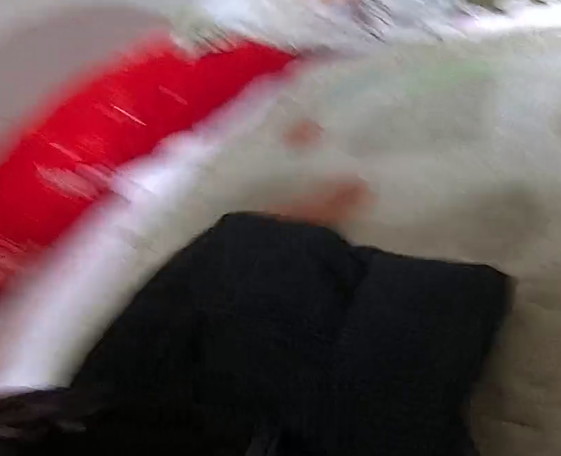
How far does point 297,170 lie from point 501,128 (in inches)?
6.49

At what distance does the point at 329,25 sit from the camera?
52.7 cm

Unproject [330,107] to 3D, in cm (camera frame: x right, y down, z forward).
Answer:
(4.4, -11.9, 40.3)

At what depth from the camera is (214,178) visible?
0.449 meters

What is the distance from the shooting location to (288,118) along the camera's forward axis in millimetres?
447

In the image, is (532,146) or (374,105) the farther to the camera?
(374,105)

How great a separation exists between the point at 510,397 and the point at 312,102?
38.0 centimetres

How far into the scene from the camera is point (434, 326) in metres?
0.125

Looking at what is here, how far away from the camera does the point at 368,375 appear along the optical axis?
11.8 cm

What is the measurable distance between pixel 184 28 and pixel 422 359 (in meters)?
0.676

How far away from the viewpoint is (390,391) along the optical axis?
11.2cm

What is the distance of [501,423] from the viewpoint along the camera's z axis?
11.6cm

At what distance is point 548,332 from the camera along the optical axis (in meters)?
0.128

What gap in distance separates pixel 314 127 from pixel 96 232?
44.1 centimetres

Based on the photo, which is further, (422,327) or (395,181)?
(395,181)

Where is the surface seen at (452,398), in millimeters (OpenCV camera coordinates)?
(48, 47, 106)

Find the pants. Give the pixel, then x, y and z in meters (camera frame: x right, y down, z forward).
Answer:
(347,338), at (0.021, 0.035, 0.131)

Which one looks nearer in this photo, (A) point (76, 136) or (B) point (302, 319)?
(B) point (302, 319)
